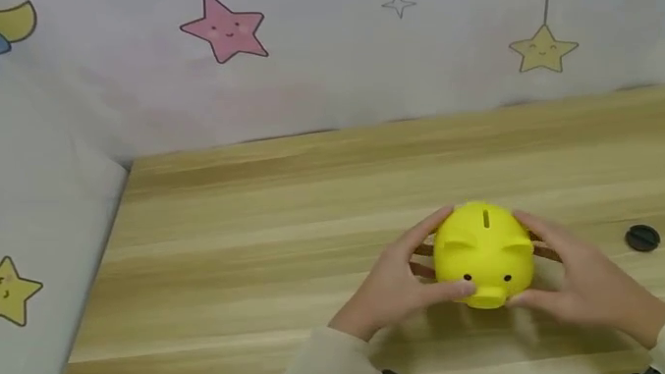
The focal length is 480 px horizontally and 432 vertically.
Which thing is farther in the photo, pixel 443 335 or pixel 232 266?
pixel 232 266

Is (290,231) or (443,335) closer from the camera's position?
(443,335)

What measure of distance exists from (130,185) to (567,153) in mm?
642

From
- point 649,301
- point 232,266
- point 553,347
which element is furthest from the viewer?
point 232,266

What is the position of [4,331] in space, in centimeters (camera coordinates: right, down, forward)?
(-35.3, 17.8, 58.7)

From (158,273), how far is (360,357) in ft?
1.199

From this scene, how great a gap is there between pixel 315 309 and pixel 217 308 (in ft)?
0.428

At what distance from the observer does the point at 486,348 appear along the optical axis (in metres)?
0.498

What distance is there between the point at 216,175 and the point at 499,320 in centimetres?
46.9

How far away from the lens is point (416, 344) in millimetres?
514

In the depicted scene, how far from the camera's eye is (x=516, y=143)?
2.054 ft

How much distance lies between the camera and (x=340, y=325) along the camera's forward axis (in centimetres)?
45.4

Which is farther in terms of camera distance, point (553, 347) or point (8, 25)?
point (8, 25)

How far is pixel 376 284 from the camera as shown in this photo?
1.491 feet

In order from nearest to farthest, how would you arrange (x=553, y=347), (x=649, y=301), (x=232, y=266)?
(x=649, y=301) → (x=553, y=347) → (x=232, y=266)

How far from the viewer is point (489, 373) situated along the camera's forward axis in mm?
479

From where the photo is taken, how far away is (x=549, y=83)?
65.5cm

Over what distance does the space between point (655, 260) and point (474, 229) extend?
9.80 inches

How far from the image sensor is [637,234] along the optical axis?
522 mm

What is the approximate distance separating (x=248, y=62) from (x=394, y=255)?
0.367 m

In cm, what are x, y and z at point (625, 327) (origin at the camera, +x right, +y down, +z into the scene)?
(24.9, 13.3, 37.1)

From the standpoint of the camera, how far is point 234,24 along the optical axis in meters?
0.630

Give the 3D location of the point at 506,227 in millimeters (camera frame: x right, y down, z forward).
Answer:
(164, 43, 432)
